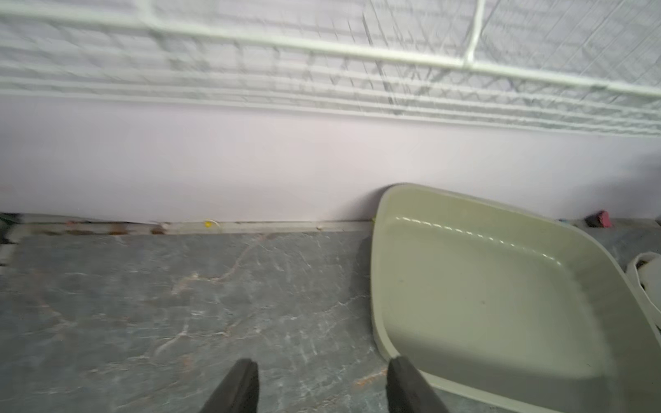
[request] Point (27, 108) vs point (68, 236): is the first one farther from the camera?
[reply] No.
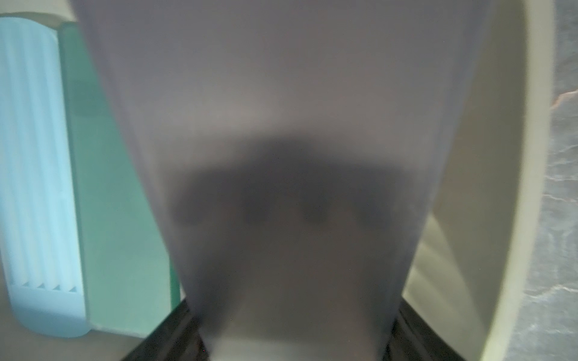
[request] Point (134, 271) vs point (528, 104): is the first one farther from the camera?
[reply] Yes.
